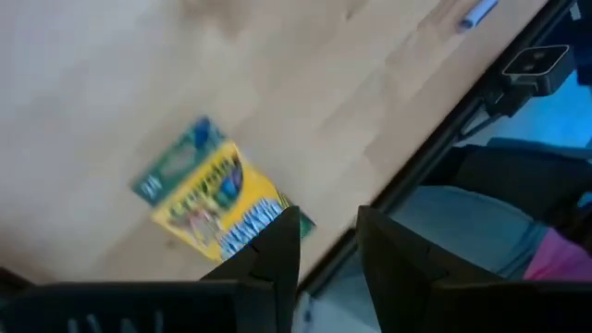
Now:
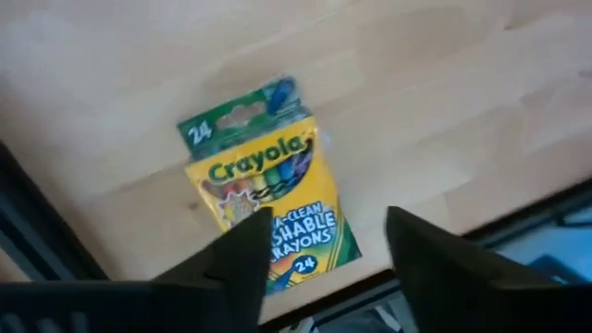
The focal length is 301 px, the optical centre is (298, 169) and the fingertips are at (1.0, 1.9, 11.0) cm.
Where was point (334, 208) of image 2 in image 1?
[277, 197]
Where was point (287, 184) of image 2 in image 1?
[232, 196]
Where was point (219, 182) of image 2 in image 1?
[181, 216]
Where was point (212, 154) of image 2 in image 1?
[166, 198]
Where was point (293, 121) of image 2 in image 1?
[218, 149]
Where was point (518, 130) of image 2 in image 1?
[394, 84]
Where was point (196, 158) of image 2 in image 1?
[156, 206]
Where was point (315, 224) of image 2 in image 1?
[267, 215]
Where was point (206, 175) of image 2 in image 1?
[169, 215]
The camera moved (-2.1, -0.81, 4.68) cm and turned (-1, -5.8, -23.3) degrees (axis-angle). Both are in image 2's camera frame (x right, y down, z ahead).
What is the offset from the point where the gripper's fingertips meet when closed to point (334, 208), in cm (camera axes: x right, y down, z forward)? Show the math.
In image 1: (277, 197)
Lens distortion: small
Corrected for the turn = (277, 197) rotated by (1, 5.8, 23.3) degrees = (298, 187)
Parallax in x = 298 - 334 = -36 px
Pixels from centre = 298 - 298 = 0 px
Depth = (focal length * move right - pixels from centre * move ahead) / parallax = (301 * (-2.1) - 0 * 4.68) / (-36) = (-632.1 - 0) / (-36) = -632.1 / (-36) = 17.6 cm
Right of the camera = (x - centre x) * depth / focal length = (334 - 298) * 17.6 / 301 = 2.1 cm
Down from the camera = (y - centre y) * depth / focal length = (208 - 169) * 17.6 / 301 = 2.3 cm
From the fingertips = (right, down, depth) - fingertips = (2.1, 2.3, 17.6) - (1.0, 1.9, 11.0) = (1.1, 0.4, 6.6) cm
If I closed now, would that point be between the fingertips? no
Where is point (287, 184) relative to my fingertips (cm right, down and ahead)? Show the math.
In image 1: (232, 196)
Lens distortion: small
Corrected for the turn = (232, 196) rotated by (1, 5.8, 23.3) degrees = (258, 169)
Parallax in x = 258 - 287 = -29 px
Pixels from centre = 258 - 298 = -40 px
Depth = (focal length * move right - pixels from centre * move ahead) / parallax = (301 * (-2.1) - (-40) * 4.68) / (-29) = (-632.1 - (-187.2)) / (-29) = -444.9 / (-29) = 15.3 cm
Right of the camera = (x - centre x) * depth / focal length = (287 - 298) * 15.3 / 301 = -0.6 cm
Down from the camera = (y - centre y) * depth / focal length = (184 - 169) * 15.3 / 301 = 0.8 cm
From the fingertips = (right, down, depth) - fingertips = (-0.6, 0.8, 15.3) - (1.0, 1.9, 11.0) = (-1.6, -1.1, 4.3) cm
If I closed now, would that point be between the fingertips? no
